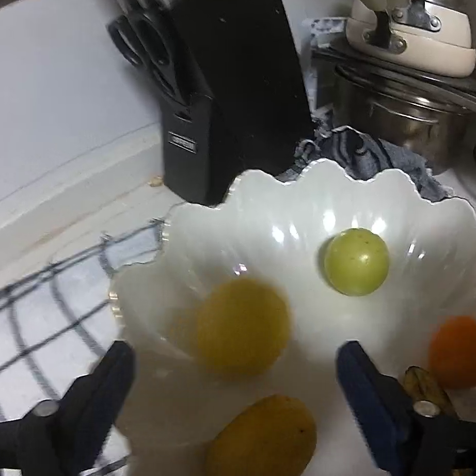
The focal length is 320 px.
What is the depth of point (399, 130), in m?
0.311
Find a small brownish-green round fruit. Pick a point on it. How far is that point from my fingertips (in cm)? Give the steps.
Where the fingertips would meet: at (234, 344), depth ~ 13.1 cm
Small brownish-green round fruit: at (355, 263), depth ~ 20.7 cm
Forward = object depth - fingertip depth = 20.7 - 13.1 = 7.6 cm
Right of the fingertips ~ 8.2 cm
Down from the fingertips ~ -3.3 cm
Distance = sqrt(forward**2 + right**2 + down**2) = sqrt(7.6**2 + 8.2**2 + (-3.3)**2) = 11.7 cm
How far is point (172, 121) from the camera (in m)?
0.283
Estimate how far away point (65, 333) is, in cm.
23.1
